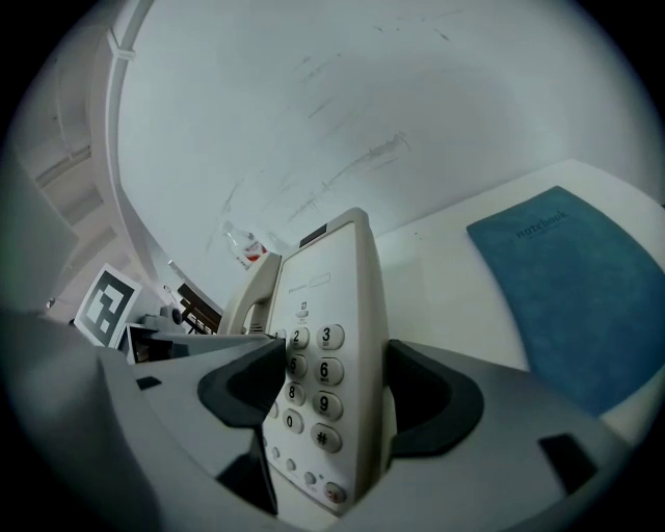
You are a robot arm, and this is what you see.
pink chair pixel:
not found
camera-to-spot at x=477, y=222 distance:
15.5 cm
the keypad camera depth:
7.2 cm
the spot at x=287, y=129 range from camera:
22.7 cm
